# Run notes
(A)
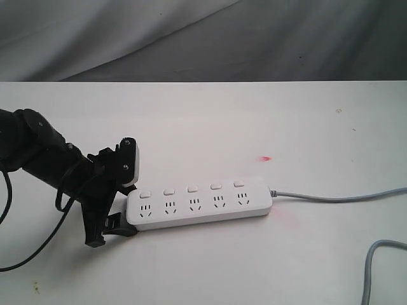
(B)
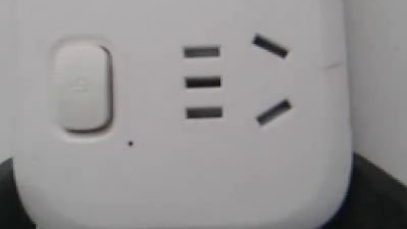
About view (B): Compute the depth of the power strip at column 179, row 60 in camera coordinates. 9.8cm.
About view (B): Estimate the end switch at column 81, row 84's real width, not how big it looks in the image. 1.1cm.
